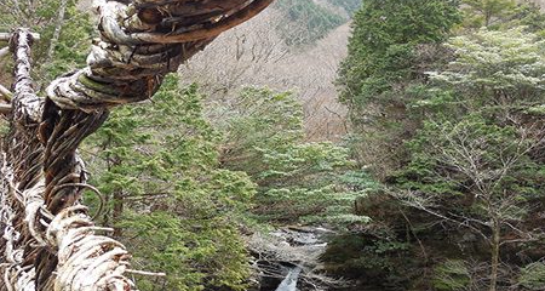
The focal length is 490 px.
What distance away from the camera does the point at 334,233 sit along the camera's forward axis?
429 inches

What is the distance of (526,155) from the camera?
9.59 meters

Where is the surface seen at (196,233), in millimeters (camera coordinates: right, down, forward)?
(-1251, 1446, 7889)

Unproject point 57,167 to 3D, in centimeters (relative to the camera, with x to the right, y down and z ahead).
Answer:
(-61, 6, 135)

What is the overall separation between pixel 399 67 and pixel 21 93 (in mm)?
10731

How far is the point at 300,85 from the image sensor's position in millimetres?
18861

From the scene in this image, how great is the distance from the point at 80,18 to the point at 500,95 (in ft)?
27.8

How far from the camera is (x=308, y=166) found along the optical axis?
10.6 metres

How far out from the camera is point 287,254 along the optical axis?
10.6 m

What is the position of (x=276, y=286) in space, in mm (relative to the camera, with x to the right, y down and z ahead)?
(89, 3379, 11545)

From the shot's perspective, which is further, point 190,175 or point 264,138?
point 264,138

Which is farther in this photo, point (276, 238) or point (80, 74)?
point (276, 238)

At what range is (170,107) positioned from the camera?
24.0 ft

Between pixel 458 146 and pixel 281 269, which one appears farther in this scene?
pixel 281 269

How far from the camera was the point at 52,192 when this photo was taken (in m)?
1.33

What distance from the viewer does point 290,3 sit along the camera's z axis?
22.2 m

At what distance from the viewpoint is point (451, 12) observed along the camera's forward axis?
1222 centimetres

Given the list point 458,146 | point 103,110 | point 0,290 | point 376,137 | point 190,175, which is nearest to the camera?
point 103,110

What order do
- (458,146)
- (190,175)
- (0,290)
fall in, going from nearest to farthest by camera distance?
(0,290) < (190,175) < (458,146)

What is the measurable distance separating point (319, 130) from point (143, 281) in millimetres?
11101

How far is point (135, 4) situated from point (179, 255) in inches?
259

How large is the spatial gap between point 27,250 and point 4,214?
54.6 inches

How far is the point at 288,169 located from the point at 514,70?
4.66 meters
